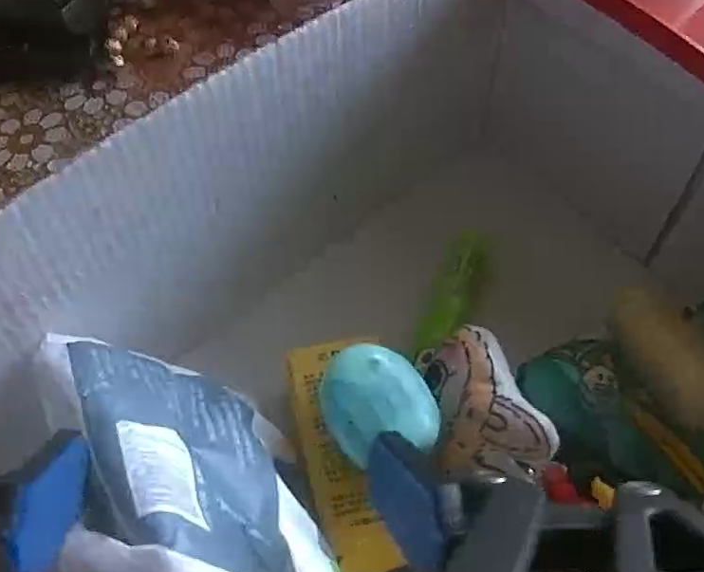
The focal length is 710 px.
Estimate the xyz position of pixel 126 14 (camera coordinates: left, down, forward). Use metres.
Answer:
(0.126, -0.157, 0.371)

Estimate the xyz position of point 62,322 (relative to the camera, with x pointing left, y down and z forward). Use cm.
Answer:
(8.5, 1.1, 19.5)

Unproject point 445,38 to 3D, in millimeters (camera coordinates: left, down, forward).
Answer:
(-37, -91, 250)

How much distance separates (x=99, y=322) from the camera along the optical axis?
209mm

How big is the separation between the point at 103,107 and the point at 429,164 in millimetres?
165

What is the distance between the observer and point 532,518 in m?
0.092

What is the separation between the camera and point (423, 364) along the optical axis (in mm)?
223

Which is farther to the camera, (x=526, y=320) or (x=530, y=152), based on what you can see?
(x=530, y=152)

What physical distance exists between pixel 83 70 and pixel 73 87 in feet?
0.038

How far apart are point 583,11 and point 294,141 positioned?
118 mm

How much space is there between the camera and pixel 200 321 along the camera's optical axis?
25.2cm

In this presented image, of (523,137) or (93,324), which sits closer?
(93,324)

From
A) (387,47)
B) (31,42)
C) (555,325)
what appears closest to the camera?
(387,47)

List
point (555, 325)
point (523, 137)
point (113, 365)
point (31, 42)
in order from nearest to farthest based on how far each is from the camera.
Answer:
point (113, 365), point (555, 325), point (523, 137), point (31, 42)

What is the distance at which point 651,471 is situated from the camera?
0.207 meters

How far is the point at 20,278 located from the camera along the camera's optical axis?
17.2 cm

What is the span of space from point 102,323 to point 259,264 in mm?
66

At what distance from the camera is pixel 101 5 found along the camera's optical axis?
33.4 centimetres

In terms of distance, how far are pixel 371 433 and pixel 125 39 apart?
27.5 centimetres

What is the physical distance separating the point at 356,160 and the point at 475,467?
4.76 inches

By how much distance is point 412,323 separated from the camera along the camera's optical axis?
10.61 inches

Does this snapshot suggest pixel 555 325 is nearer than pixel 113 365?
No

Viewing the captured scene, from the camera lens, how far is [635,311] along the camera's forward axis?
0.216m
